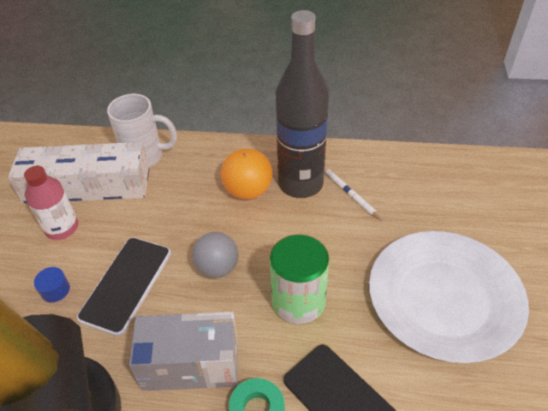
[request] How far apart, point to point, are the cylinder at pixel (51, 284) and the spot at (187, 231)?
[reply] 212mm
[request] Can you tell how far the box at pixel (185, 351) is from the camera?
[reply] 644mm
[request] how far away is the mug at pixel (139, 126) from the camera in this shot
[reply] 886mm
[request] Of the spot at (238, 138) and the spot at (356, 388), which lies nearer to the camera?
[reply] The spot at (356, 388)
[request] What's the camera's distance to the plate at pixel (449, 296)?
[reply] 767mm
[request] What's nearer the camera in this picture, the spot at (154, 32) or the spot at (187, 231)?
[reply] The spot at (187, 231)
